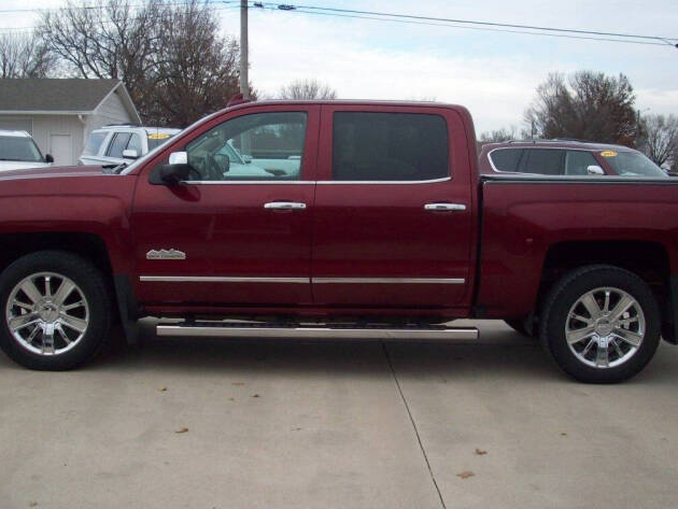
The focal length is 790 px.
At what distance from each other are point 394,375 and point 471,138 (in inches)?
72.9

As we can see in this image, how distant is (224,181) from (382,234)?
1.18 meters

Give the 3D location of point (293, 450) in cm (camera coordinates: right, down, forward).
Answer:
(-25, 109, 441)

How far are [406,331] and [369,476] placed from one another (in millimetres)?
1658

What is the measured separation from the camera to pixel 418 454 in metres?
4.37

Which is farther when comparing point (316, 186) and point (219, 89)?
point (219, 89)

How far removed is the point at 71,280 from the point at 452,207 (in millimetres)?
2732

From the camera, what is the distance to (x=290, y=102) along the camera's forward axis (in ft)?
18.7

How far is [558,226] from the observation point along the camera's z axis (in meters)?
5.48

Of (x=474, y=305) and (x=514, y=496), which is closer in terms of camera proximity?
(x=514, y=496)

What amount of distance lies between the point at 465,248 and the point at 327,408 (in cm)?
147

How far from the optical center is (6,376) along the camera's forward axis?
5680mm

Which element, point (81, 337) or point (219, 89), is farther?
point (219, 89)

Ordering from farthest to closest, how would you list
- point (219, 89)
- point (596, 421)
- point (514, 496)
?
point (219, 89)
point (596, 421)
point (514, 496)

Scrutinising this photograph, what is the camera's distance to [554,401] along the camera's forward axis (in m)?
5.36

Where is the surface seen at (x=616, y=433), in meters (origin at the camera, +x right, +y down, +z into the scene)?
(1.68, 1.08, 4.76)

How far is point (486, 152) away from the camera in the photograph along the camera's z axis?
12346mm

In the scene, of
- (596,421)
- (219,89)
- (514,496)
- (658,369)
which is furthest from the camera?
(219,89)

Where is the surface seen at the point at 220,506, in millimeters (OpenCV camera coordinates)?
(-556, 1179, 3732)

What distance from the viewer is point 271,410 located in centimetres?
506

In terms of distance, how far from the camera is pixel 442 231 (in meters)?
5.48

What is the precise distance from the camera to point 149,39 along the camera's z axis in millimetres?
43123

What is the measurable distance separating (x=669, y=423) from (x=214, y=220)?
10.8 ft
